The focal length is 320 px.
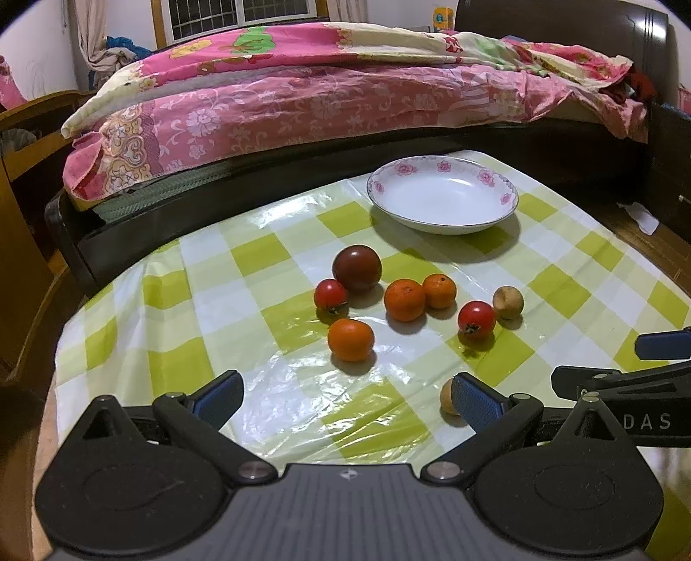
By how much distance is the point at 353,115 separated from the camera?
0.398 m

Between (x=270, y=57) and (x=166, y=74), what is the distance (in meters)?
0.146

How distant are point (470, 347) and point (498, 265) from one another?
11.0 centimetres

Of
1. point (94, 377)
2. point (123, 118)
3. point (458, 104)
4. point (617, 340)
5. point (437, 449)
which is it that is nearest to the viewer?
point (437, 449)

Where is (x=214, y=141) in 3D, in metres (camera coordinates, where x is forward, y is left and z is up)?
(0.343, 0.166, 0.196)

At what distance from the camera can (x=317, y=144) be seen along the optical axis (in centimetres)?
40.4

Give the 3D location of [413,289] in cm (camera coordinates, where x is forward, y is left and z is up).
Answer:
(24.7, -5.2, 0.7)

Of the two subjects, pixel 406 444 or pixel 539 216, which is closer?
pixel 406 444

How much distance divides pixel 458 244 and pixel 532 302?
103mm

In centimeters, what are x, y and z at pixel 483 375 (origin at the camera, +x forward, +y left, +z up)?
(21.6, -10.0, -5.6)

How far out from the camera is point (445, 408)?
191mm

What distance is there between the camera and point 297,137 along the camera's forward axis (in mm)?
385

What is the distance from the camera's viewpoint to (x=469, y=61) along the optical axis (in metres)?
0.452

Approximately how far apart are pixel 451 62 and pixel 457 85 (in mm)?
81

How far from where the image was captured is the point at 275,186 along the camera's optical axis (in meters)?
0.403

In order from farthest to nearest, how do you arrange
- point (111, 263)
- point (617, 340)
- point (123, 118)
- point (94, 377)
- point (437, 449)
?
point (111, 263) > point (123, 118) > point (94, 377) > point (617, 340) > point (437, 449)

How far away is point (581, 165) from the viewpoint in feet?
2.209

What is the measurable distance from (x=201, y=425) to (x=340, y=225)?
31.7 cm

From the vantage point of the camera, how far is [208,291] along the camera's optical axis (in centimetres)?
29.9

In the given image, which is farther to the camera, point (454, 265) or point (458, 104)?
point (458, 104)

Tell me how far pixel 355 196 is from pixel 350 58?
219 millimetres

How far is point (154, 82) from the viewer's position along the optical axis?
30.2cm

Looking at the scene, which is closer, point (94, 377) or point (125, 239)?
point (94, 377)
